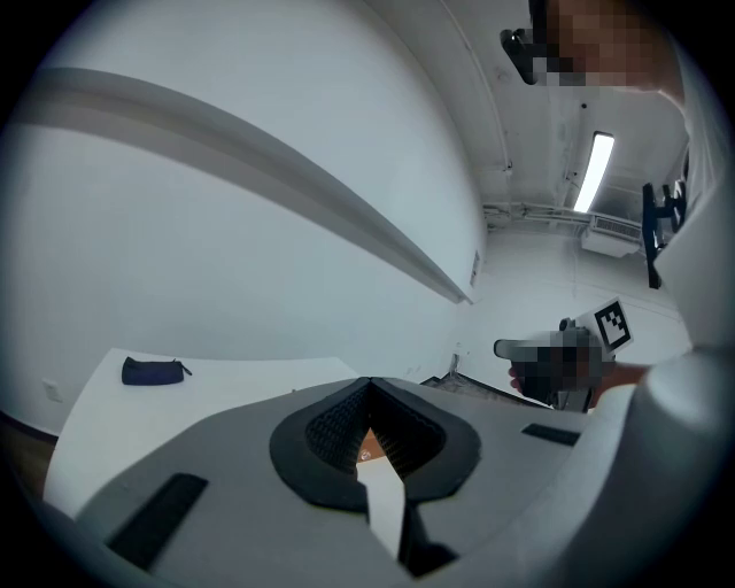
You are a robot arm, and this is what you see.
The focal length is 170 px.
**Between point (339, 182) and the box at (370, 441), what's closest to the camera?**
the box at (370, 441)

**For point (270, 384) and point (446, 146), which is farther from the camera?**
point (446, 146)

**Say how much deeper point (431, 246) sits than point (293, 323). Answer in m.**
0.480 m

